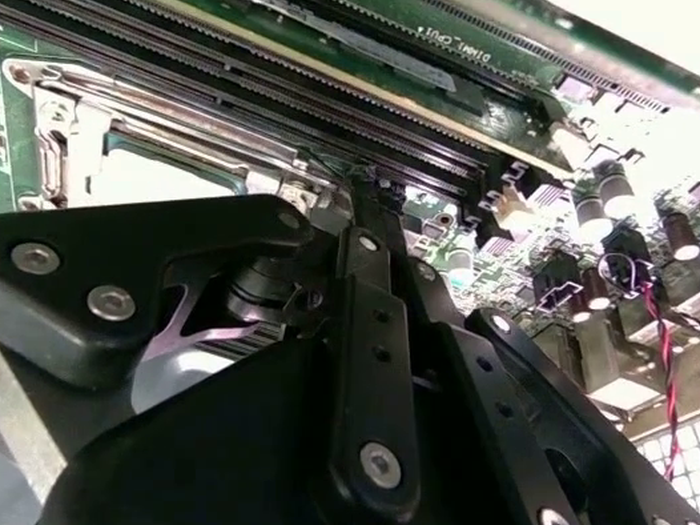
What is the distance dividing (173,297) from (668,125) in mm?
121

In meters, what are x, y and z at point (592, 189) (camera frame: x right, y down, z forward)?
(0.066, -0.020, 0.146)

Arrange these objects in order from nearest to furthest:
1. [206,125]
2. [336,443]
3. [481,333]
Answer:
[336,443]
[481,333]
[206,125]

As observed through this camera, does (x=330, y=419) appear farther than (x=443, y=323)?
No

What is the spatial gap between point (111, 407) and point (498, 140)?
7.9 cm

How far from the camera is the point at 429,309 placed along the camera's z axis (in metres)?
0.11

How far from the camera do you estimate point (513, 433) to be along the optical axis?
7.9 cm

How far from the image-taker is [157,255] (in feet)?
0.28

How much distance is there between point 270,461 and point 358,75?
65 millimetres

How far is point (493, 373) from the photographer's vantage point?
91 mm

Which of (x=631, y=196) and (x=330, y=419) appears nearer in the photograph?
(x=330, y=419)

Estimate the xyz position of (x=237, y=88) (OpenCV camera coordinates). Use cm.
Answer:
(-2.9, -4.4, 13.2)

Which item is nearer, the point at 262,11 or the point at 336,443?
the point at 336,443

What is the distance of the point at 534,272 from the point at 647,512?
9.9 cm

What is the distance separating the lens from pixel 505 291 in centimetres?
18.2

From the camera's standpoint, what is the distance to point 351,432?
6.6 centimetres

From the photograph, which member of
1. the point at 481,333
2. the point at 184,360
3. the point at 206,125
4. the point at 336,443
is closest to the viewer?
the point at 336,443

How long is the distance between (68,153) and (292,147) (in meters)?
0.07

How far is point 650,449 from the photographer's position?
0.558ft

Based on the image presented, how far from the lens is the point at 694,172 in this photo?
13.9 centimetres

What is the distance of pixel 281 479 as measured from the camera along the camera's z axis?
6.4 cm

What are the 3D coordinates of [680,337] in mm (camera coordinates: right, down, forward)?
(100, 23, 165)
